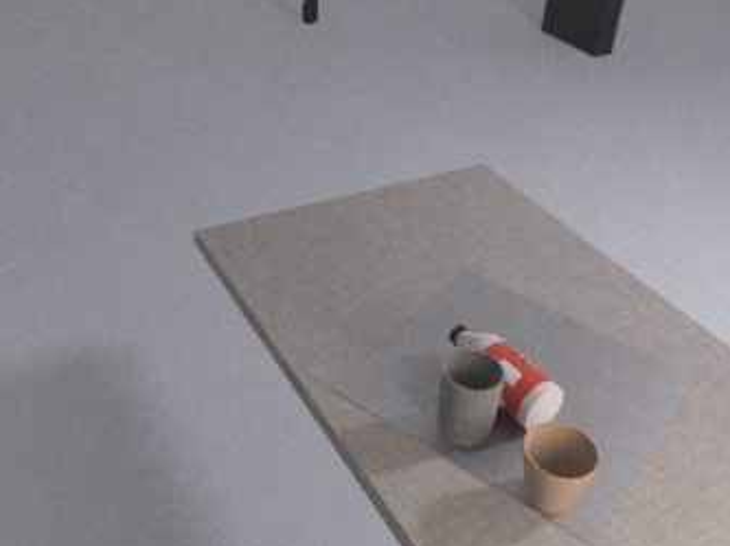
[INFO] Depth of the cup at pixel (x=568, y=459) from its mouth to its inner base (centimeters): 7.1 centimeters
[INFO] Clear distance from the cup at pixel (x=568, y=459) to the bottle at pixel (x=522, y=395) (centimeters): 4.7 centimeters
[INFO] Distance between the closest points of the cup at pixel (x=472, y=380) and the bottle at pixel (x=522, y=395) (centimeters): 1.2 centimeters
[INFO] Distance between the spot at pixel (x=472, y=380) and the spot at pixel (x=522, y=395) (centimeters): 7.0 centimeters
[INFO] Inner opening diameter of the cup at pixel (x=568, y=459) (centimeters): 8.5 centimeters
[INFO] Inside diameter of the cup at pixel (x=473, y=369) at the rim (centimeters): 7.3 centimeters
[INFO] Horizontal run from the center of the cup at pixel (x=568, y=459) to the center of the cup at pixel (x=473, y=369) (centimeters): 14.0 centimeters
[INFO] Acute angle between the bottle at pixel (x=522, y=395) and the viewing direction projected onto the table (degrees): 38 degrees
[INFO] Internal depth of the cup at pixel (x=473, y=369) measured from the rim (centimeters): 9.5 centimeters
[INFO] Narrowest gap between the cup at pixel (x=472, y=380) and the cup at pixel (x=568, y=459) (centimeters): 5.7 centimeters
